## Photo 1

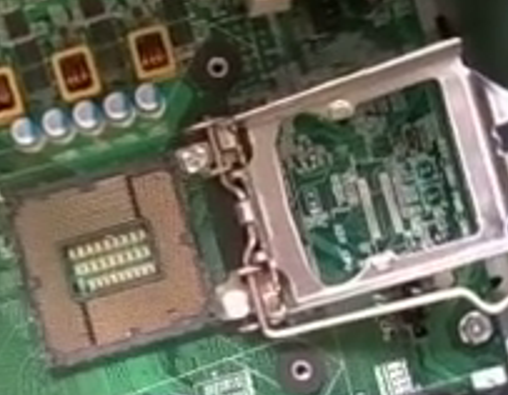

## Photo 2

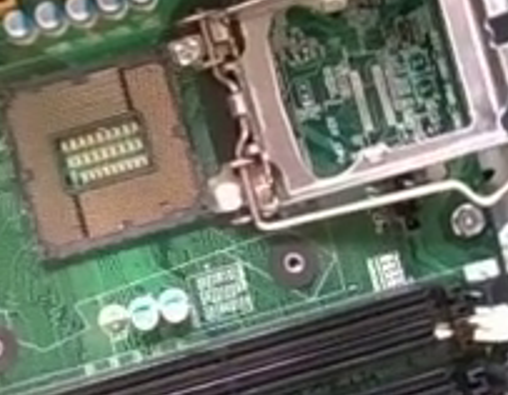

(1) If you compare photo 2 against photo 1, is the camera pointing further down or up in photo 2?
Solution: down
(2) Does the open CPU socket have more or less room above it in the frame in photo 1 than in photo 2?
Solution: more
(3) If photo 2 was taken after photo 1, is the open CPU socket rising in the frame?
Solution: yes
